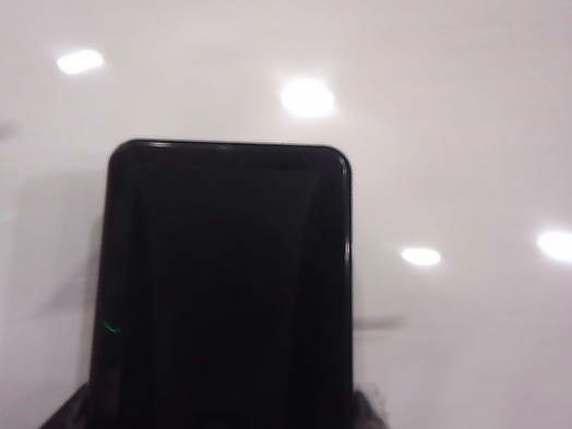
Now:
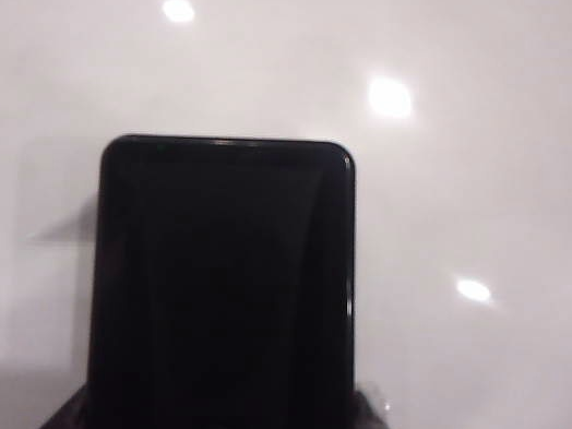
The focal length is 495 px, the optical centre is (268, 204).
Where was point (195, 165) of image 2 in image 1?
moved
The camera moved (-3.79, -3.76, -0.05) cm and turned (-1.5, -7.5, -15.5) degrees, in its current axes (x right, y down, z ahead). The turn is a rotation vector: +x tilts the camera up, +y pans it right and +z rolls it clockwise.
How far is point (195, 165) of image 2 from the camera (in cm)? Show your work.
Match in image 1: it moved, so can't triangulate
Depth by eye ≈ 9.2 cm
